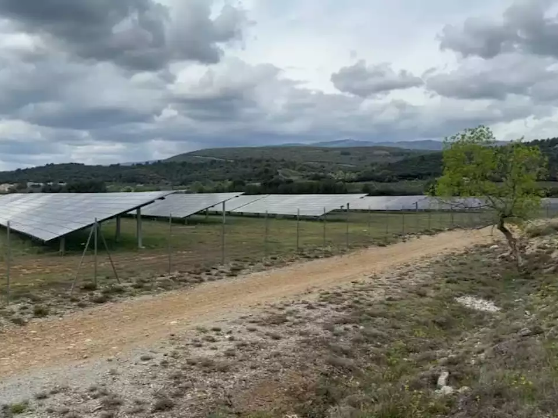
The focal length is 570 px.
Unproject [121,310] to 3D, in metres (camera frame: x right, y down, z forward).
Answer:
(-3.61, 2.34, 12.92)

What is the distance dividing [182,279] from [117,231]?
1337 cm

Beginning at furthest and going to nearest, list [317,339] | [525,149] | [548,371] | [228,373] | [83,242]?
[83,242]
[525,149]
[317,339]
[228,373]
[548,371]

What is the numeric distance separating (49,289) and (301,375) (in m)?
9.03

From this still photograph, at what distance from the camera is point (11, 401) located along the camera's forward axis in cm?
726

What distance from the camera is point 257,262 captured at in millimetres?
21752

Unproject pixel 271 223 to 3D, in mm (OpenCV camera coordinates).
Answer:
(-612, 1171, 46940)

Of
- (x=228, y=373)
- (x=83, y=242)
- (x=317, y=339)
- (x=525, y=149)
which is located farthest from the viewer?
(x=83, y=242)

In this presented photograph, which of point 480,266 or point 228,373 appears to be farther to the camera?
point 480,266

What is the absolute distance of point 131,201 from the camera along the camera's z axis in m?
27.1

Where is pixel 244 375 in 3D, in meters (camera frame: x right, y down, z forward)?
(-0.53, 2.55, 8.73)

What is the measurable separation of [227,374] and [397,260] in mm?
14735

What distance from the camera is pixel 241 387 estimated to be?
829cm

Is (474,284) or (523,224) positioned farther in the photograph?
(523,224)

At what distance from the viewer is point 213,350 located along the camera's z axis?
9.77 m

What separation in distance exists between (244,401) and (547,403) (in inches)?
147

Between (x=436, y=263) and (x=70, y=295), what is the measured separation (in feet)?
43.4

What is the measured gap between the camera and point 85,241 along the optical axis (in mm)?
29179

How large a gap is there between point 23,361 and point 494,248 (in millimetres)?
22392

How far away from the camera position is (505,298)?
1594 cm

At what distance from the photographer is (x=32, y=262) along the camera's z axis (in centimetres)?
2186

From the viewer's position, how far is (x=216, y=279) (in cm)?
1776

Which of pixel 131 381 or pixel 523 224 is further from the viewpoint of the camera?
pixel 523 224
